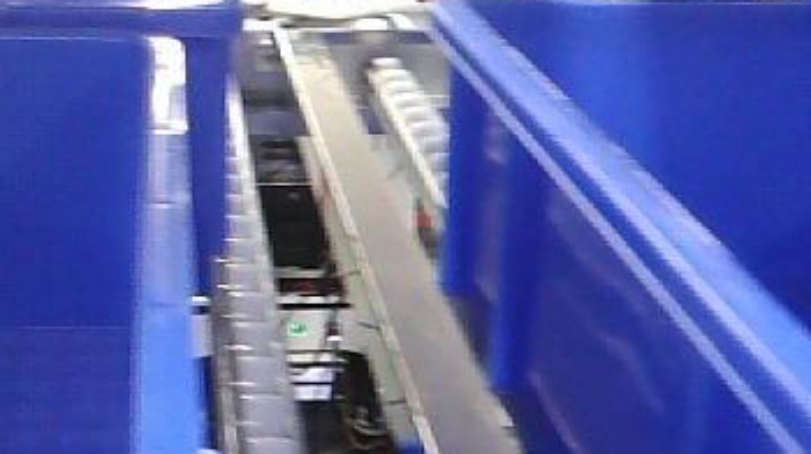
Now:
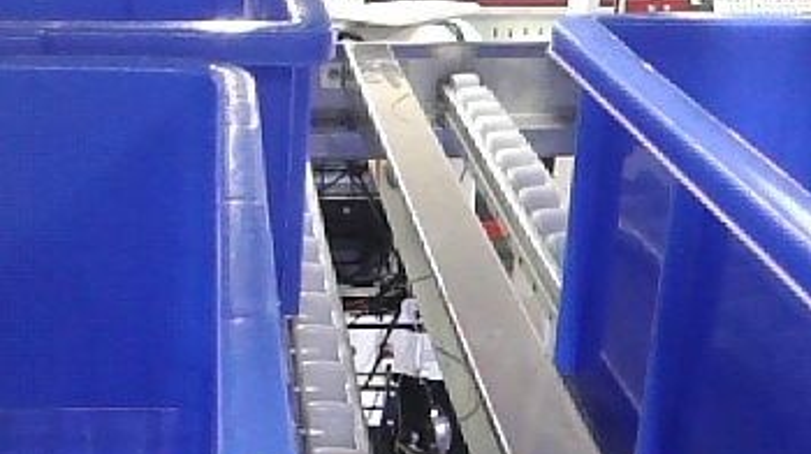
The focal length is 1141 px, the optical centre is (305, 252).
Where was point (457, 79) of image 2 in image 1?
[379, 62]
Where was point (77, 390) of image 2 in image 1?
[33, 313]
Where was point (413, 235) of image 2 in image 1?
[329, 192]
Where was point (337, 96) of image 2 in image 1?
[271, 78]
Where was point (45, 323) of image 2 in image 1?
[5, 254]
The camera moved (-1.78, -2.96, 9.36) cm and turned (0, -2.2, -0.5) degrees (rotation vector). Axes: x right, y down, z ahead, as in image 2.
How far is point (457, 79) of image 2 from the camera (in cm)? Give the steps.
Match in image 1: (379, 62)
Lens distortion: small
With the camera's turn undone = (379, 62) rotated by (0, 2.2, 0.5) degrees = (425, 62)
Parallax in x = 425 - 457 = -32 px
Pixels from centre = 425 - 305 = 120 px
Depth = (focal length * move right - pixels from centre * move ahead) / parallax = (1141 * (-1.78) - 120 * 9.36) / (-32) = (-2030.98 - 1123.2) / (-32) = -3154.18 / (-32) = 98.6 cm
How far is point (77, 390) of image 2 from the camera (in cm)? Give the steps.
Match in image 1: (33, 313)
Lens distortion: small
With the camera's turn undone = (33, 313) rotated by (0, 2.2, 0.5) degrees = (78, 310)
Parallax in y = 310 - 390 = -80 px
Pixels from centre = 310 - 252 = 58 px
Depth = (focal length * move down - pixels from centre * move ahead) / parallax = (1141 * (-2.96) - 58 * 9.36) / (-80) = (-3377.36 - 542.88) / (-80) = -3920.24 / (-80) = 49.0 cm
